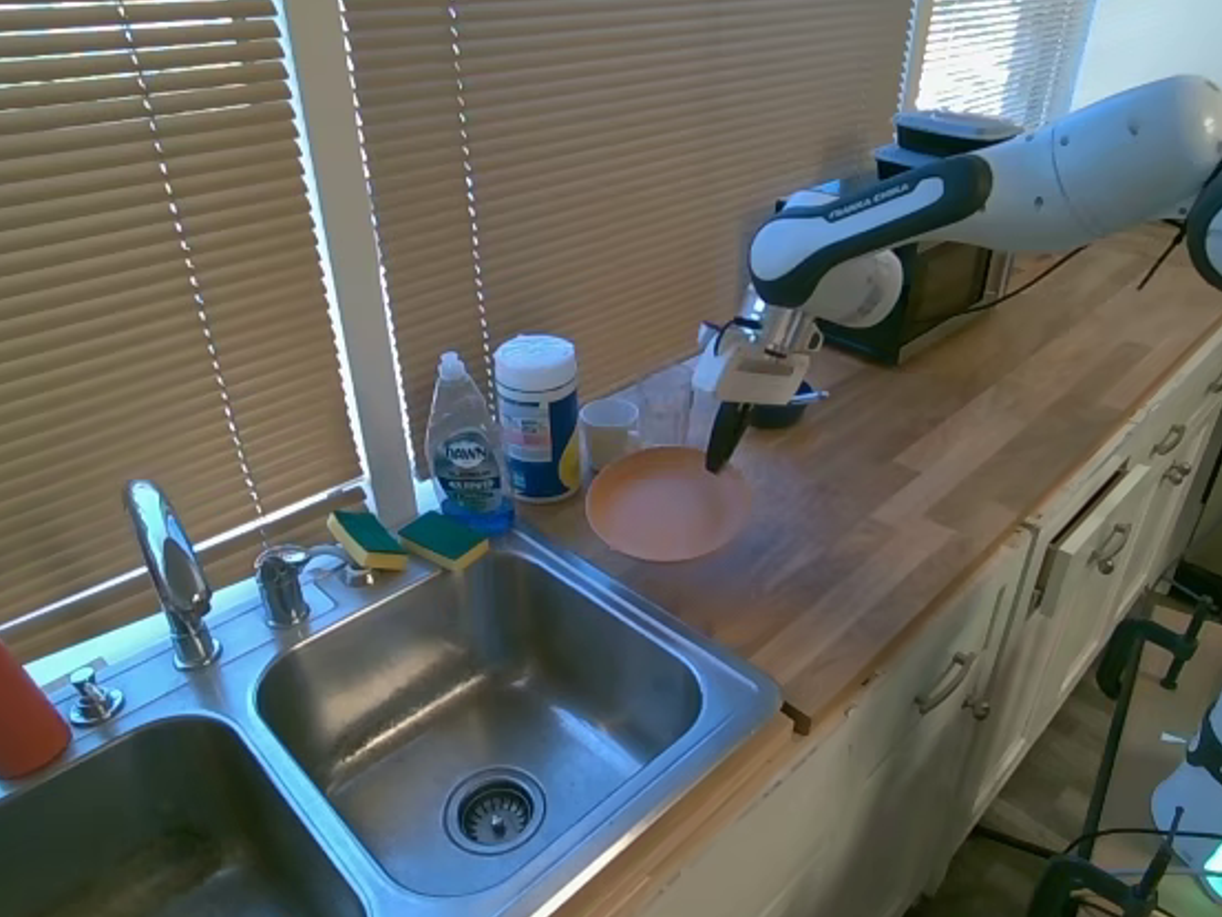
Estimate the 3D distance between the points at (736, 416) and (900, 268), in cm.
25.2
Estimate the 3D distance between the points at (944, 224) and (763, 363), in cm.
30.9
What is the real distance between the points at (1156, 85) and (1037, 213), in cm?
12.0
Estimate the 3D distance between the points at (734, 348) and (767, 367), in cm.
9.5
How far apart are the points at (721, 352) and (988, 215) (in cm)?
31.3
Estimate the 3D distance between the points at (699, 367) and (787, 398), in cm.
18.3
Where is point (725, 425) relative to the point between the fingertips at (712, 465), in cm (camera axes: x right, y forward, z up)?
1.2, -3.3, 4.9
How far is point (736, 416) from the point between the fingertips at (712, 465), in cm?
7.3
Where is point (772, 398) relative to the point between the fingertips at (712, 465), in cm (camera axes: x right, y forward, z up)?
7.3, -0.5, 8.2
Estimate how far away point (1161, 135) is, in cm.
67.0
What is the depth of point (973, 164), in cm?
75.2
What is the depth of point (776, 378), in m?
1.08
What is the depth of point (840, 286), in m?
0.89
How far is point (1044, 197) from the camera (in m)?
0.73
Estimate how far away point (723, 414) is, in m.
1.06
